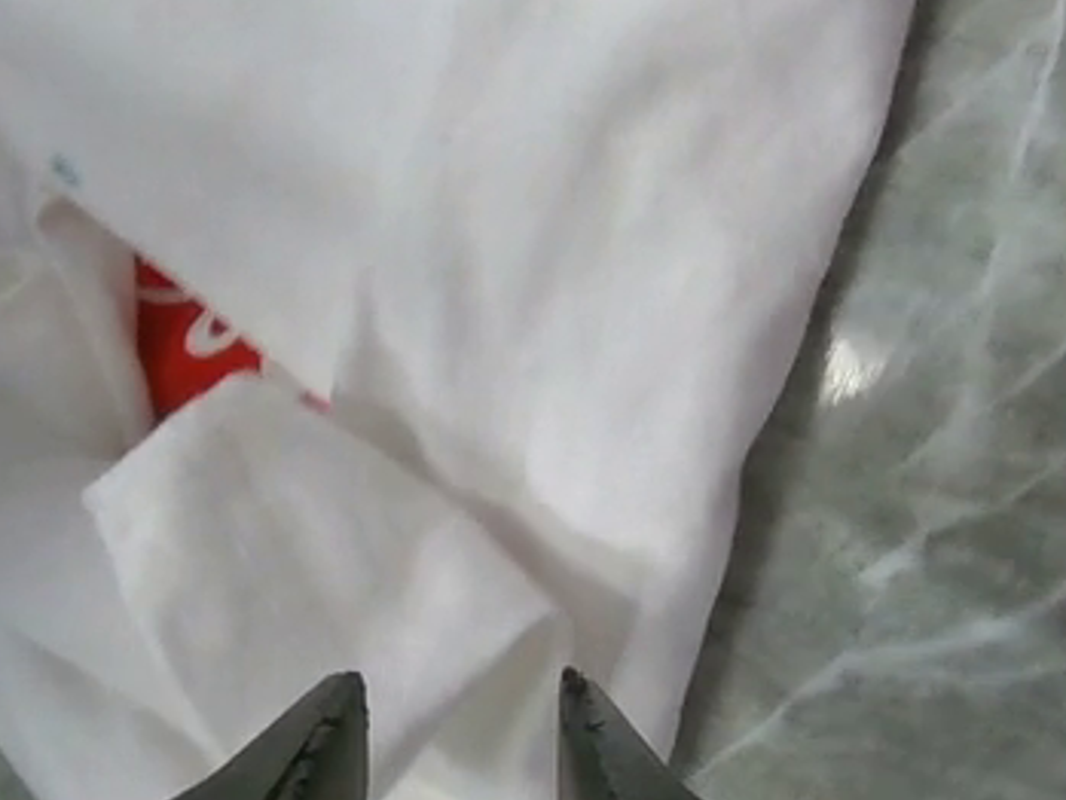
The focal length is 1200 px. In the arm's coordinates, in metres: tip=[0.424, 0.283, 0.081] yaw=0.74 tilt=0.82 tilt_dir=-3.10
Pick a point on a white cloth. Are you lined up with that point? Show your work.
White cloth: pixel (487, 114)
Going straight down, the gripper lands at: (663, 584)
Offset right in the picture ≈ -0.034 m
Offset up in the picture ≈ 0.066 m
Picture right, in the arm's axes = (cos(yaw), sin(yaw)) = (cos(0.74), sin(0.74)) = (0.738, 0.674)
Picture up, in the arm's axes = (-sin(yaw), cos(yaw)) = (-0.674, 0.738)
Move = offset right * picture right + offset up * picture up = -0.034 * (0.738, 0.674) + 0.066 * (-0.674, 0.738) = (-0.070, 0.026) m
Target = tip + move = (0.424, 0.283) + (-0.070, 0.026) = (0.354, 0.309) m
Length of the move = sqrt((-0.070)^2 + 0.026^2) = 0.075 m
Lined up (within 0.02 m)? 0.075 >= 0.02, so no
